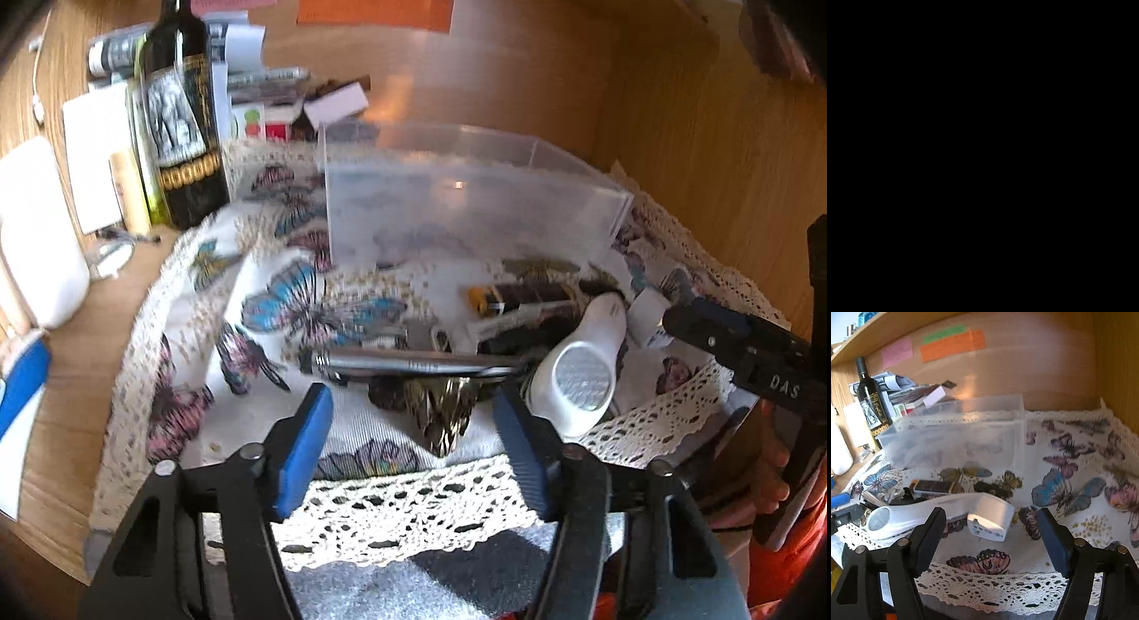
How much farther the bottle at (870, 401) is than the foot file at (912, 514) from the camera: 163 millimetres.
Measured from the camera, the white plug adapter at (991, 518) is 127 millimetres away.
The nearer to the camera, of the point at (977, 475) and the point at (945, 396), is the point at (977, 475).
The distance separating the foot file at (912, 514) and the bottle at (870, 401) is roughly 355 millimetres.
